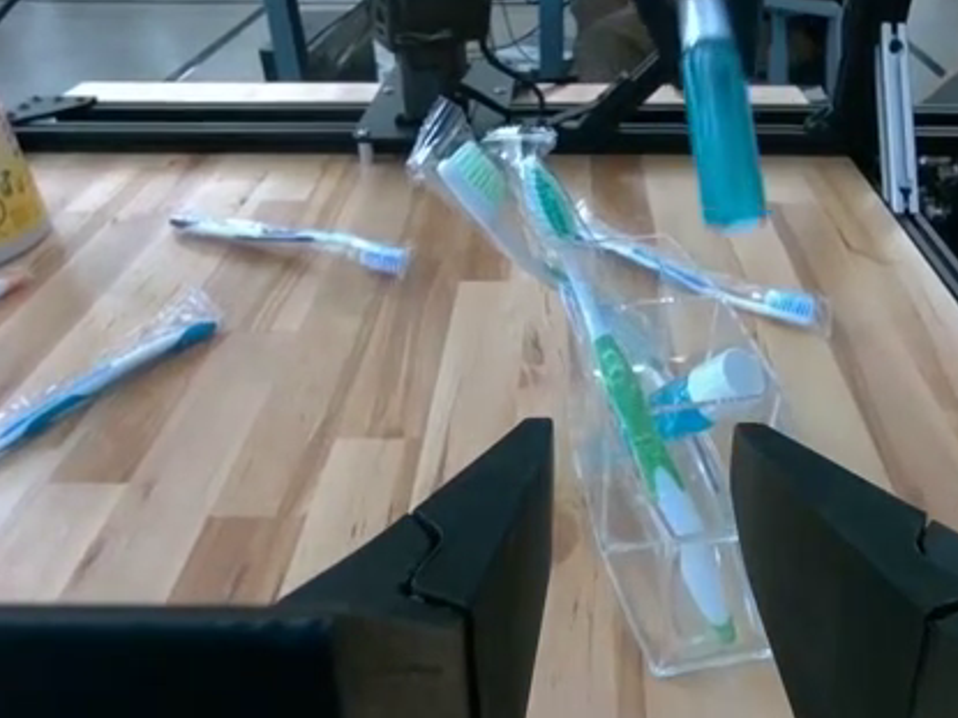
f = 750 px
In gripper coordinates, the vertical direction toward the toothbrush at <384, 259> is down.
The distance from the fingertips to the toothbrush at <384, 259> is 15.8 inches.
